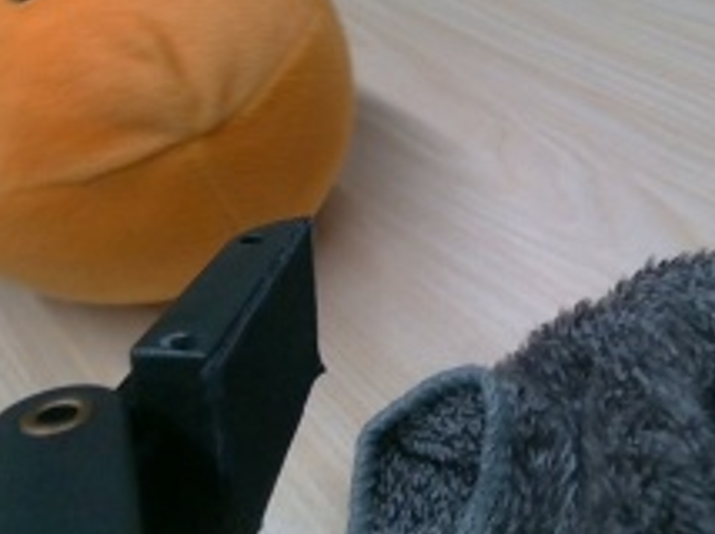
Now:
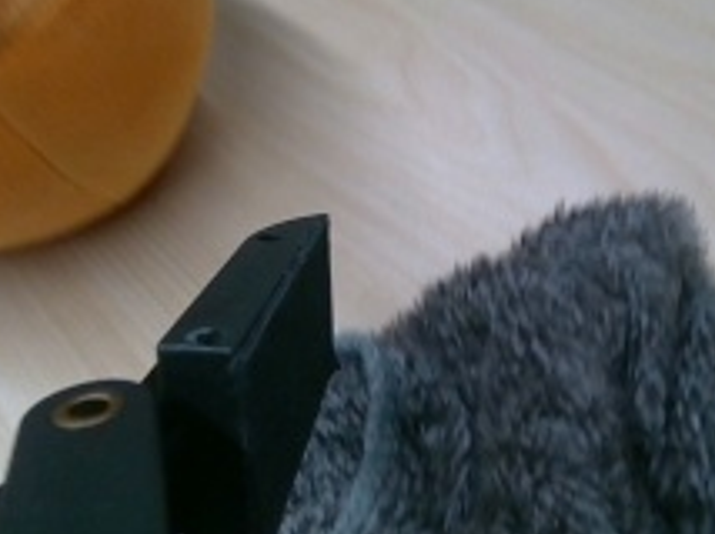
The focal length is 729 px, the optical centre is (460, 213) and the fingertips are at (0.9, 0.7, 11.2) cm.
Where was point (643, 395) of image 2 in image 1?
out of view
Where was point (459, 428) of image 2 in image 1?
[565, 453]
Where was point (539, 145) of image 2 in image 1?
[625, 216]
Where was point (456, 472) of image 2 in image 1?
[563, 492]
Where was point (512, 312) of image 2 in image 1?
[614, 345]
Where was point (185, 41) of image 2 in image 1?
[337, 131]
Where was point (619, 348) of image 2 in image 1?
[710, 382]
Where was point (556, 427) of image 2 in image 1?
[659, 436]
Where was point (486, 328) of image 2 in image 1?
[589, 361]
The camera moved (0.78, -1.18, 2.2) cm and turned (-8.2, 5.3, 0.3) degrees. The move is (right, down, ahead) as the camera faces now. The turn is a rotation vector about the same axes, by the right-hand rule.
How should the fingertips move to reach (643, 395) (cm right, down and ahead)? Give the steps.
Match in image 1: out of view, so can't triangulate
Estimated depth: about 11.9 cm
Right of the camera = (x - centre x) * depth / focal length = (643 - 460) * 11.9 / 729 = 3.0 cm
Down from the camera = (y - centre y) * depth / focal length = (395 - 213) * 11.9 / 729 = 3.0 cm
Offset = (right, down, depth) - fingertips = (3.0, 3.0, 11.9) - (0.9, 0.7, 11.2) = (2.1, 2.3, 0.7) cm
Is that point where the fingertips would close? no
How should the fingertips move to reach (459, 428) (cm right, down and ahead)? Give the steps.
Match in image 1: (565, 453)
Lens distortion: small
Without the rotation = (565, 453) rotated by (8.2, -5.3, -0.3) degrees = (495, 340)
Parallax in y = 340 - 428 = -88 px
Pixels from centre = 340 - 213 = 127 px
Depth = (focal length * move down - pixels from centre * move ahead) / parallax = (729 * (-1.18) - 127 * 2.2) / (-88) = (-860.22 - 279.4) / (-88) = -1139.62 / (-88) = 13.0 cm
Right of the camera = (x - centre x) * depth / focal length = (459 - 460) * 13.0 / 729 = 0.0 cm
Down from the camera = (y - centre y) * depth / focal length = (428 - 213) * 13.0 / 729 = 3.8 cm
Offset = (right, down, depth) - fingertips = (0.0, 3.8, 13.0) - (0.9, 0.7, 11.2) = (-0.9, 3.1, 1.8) cm
Is that point where the fingertips would close? no
